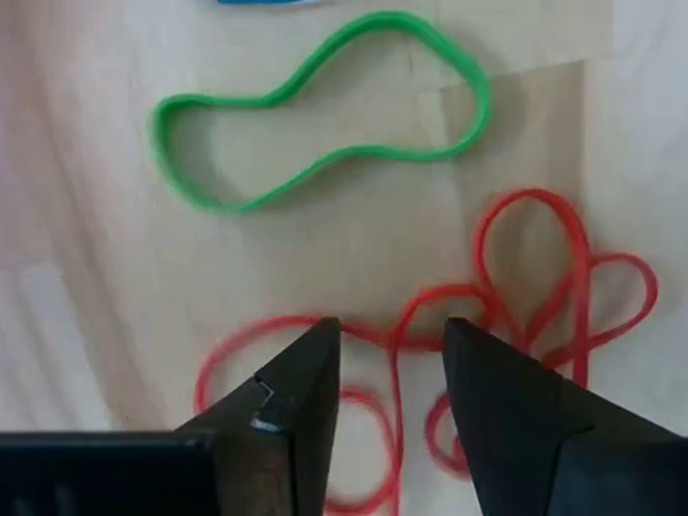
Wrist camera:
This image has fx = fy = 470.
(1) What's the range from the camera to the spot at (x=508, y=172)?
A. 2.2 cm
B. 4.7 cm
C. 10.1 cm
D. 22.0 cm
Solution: C.
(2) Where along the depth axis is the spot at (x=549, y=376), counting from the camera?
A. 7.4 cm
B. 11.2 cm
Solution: A.
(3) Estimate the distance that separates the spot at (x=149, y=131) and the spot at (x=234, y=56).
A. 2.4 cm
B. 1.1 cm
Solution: A.
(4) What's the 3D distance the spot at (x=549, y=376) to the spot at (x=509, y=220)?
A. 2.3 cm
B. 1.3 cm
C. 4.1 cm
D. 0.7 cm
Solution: C.
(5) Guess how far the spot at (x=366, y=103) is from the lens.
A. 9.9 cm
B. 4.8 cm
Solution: A.
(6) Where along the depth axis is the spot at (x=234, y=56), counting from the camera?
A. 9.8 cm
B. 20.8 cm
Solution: A.
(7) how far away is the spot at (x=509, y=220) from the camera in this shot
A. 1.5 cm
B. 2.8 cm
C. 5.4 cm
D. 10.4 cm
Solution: D.
